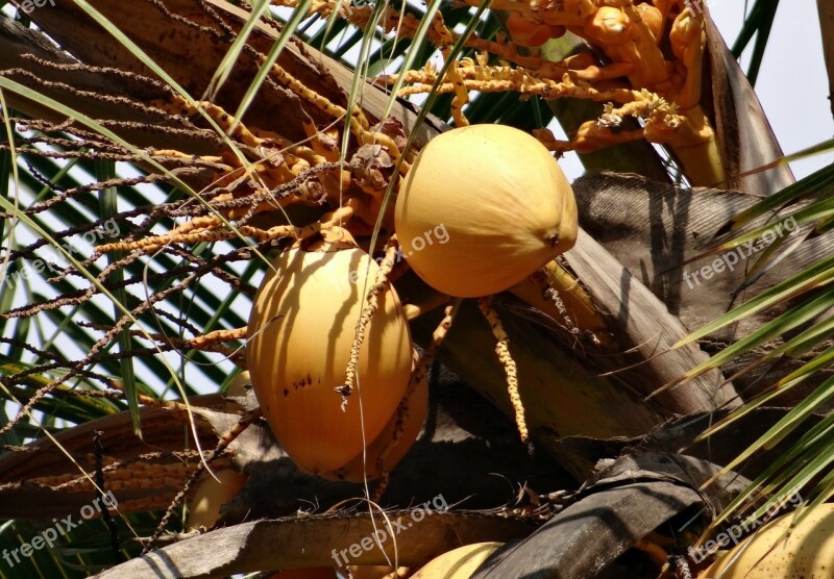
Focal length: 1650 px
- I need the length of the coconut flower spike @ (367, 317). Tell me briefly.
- Around 0.18 meters, longest side.
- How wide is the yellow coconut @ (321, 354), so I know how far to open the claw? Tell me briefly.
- About 0.17 meters.
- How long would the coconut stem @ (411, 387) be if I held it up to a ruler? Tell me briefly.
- About 0.23 meters, I think.
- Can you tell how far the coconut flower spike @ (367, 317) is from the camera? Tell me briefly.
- Estimated at 1.60 meters.
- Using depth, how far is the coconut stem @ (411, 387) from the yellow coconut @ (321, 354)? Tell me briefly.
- I get 0.15 meters.
